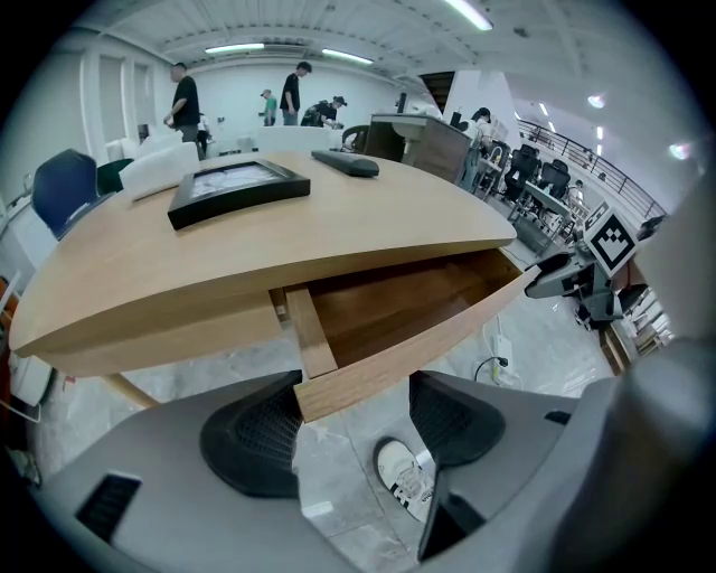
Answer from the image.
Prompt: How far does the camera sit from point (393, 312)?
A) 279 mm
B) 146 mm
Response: B

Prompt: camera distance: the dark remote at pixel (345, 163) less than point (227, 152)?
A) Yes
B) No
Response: A

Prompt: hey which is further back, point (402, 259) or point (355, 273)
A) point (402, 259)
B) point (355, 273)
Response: B

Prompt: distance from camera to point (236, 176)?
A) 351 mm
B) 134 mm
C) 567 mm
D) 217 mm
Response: B

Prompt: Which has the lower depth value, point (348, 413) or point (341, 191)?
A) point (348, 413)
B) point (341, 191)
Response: B

